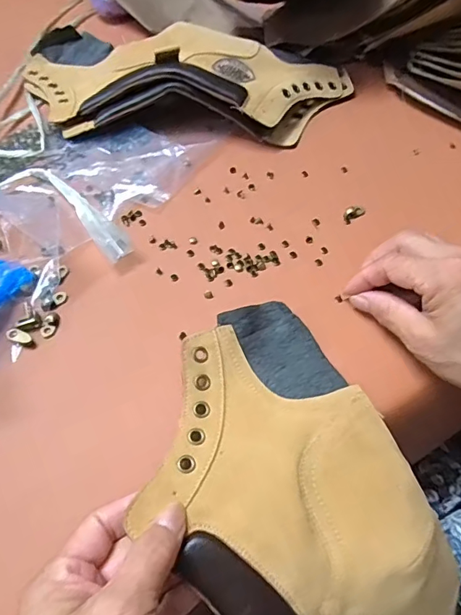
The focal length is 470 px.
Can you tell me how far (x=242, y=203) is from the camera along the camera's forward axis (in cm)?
38.3

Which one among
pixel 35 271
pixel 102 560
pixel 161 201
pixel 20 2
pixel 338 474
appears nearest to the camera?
pixel 102 560

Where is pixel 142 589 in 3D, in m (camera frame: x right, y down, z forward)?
(-0.036, 0.114, 0.191)

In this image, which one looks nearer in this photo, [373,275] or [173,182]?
[373,275]

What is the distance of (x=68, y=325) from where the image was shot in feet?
1.06

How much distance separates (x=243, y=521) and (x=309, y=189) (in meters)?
0.27

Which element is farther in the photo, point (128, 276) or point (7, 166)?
point (7, 166)

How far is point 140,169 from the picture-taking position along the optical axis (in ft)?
1.32

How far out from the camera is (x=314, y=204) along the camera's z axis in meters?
0.39

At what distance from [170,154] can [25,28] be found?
1.577ft

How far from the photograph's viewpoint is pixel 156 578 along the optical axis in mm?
199

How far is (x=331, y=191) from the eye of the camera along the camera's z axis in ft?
1.30

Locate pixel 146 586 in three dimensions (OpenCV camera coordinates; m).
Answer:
(-0.035, 0.114, 0.193)

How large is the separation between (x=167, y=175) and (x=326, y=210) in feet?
0.45

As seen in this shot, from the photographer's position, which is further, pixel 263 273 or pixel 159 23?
pixel 159 23

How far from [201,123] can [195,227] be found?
13.2 centimetres

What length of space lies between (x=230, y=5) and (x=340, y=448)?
0.50m

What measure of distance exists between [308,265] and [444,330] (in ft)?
0.37

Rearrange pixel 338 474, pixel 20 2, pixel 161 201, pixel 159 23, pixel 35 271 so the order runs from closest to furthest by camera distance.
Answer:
pixel 338 474 < pixel 35 271 < pixel 161 201 < pixel 159 23 < pixel 20 2

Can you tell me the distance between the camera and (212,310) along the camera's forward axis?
328 mm

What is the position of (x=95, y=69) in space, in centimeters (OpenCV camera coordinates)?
(-13.4, -23.6, 47.0)

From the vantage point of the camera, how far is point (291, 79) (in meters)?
0.43

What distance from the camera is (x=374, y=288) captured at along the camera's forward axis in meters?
0.31
